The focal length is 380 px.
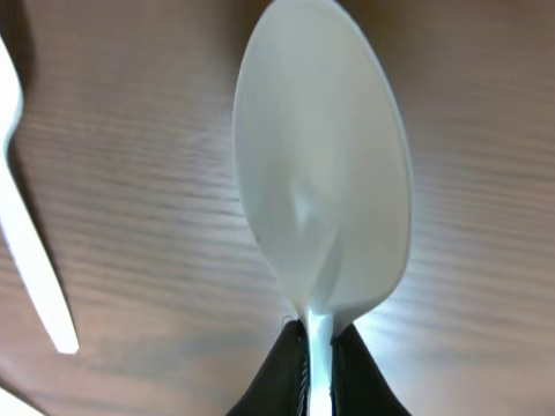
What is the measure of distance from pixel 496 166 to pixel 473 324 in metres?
0.074

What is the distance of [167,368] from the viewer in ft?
0.612

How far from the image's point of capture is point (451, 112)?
11.5cm

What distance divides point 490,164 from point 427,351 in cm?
9.2

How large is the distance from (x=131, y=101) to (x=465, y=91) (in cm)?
10.6

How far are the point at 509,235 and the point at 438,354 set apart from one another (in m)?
0.067

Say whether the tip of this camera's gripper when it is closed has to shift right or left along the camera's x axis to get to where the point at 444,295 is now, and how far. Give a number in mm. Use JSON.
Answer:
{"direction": "right", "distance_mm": 60}

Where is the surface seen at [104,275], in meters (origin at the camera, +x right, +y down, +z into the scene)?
(-0.071, 0.028, 0.162)

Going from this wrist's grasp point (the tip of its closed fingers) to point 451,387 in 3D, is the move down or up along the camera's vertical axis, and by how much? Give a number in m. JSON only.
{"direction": "down", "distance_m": 0.055}

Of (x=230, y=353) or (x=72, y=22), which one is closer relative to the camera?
(x=72, y=22)

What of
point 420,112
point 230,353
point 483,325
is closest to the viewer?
point 420,112

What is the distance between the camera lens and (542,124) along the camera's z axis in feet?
0.370

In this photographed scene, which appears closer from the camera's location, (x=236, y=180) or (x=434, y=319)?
(x=236, y=180)

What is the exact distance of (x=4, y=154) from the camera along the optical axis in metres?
0.138

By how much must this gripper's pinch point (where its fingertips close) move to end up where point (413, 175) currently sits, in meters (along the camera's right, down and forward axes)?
(0.038, -0.045, 0.032)

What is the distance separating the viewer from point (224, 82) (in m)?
0.119

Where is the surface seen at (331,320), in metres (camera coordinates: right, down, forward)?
(0.013, 0.026, 0.086)

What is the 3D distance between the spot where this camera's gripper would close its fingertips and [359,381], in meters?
0.034

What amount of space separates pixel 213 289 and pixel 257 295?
0.060 ft

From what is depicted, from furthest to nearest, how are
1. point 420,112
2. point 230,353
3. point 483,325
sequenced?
point 230,353
point 483,325
point 420,112

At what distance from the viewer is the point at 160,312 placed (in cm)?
17.0

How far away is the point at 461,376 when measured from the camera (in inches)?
6.74

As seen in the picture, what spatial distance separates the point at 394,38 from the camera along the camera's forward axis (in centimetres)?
10.7

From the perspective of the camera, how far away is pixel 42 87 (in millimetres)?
127

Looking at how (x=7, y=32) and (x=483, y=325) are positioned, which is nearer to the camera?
(x=7, y=32)

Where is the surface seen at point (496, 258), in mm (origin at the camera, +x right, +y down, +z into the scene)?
(86, 20, 138)

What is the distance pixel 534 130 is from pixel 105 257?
0.165 metres
